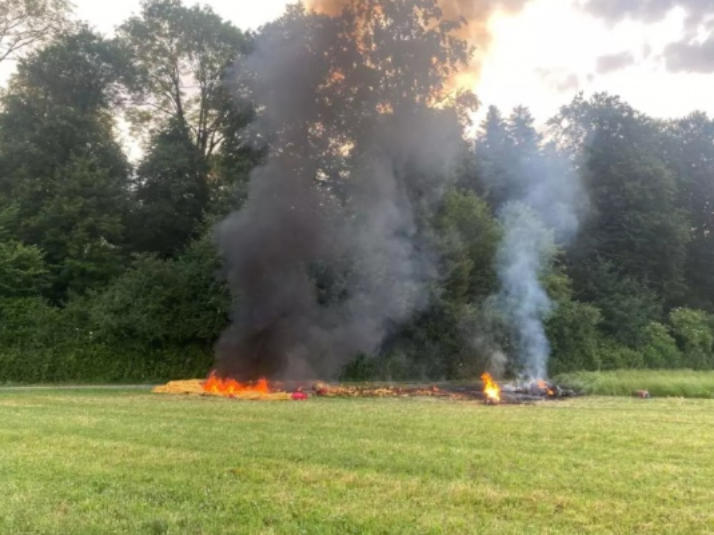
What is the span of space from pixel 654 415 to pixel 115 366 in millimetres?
15828

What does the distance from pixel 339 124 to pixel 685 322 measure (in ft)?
62.0

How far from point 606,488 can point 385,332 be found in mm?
14820

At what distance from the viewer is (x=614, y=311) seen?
28.8 metres

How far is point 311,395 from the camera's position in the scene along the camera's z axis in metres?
16.0

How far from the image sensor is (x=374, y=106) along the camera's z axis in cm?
2228

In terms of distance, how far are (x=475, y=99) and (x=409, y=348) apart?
10395mm

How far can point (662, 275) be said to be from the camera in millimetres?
35311

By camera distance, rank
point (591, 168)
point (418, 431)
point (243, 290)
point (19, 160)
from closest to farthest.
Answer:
1. point (418, 431)
2. point (243, 290)
3. point (19, 160)
4. point (591, 168)

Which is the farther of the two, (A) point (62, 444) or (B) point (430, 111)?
(B) point (430, 111)

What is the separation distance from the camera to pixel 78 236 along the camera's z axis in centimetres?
2589

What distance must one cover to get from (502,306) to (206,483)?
17392mm

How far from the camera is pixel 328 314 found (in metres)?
19.9

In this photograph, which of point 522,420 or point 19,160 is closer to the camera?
point 522,420

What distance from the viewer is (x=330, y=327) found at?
19.8 metres

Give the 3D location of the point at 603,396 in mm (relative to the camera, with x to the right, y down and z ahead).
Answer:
(6489, 3401, 16502)

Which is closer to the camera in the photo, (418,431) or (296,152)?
(418,431)

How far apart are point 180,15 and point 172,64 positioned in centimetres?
261

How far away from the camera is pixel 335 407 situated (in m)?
13.1

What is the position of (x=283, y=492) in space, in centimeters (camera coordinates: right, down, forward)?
(-72, 220, 616)

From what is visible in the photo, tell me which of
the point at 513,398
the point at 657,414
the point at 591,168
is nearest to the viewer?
the point at 657,414

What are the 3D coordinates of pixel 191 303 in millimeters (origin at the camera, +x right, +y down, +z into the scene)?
(-5664, 1231, 21511)

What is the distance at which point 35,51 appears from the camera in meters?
31.7
